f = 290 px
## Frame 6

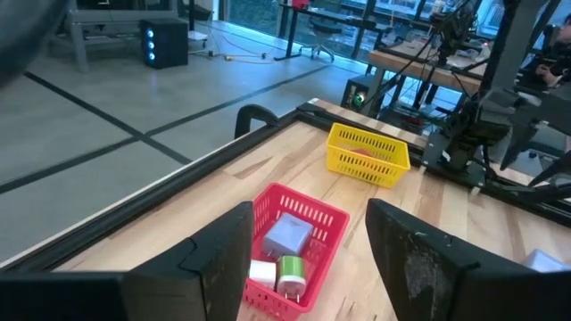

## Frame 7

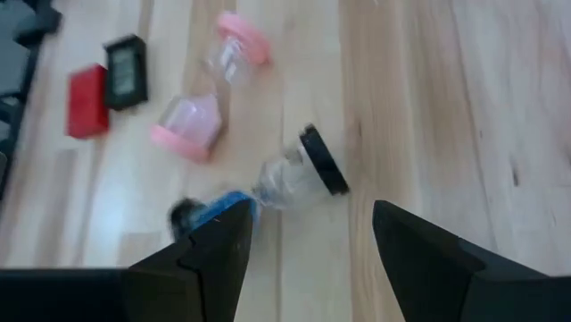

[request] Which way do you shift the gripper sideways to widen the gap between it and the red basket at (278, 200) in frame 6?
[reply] Right.
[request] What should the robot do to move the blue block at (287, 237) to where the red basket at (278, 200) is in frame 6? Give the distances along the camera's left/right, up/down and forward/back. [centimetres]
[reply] Left 1.1cm, up 3.9cm, forward 4.5cm.
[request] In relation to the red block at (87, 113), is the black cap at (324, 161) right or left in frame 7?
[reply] Right.
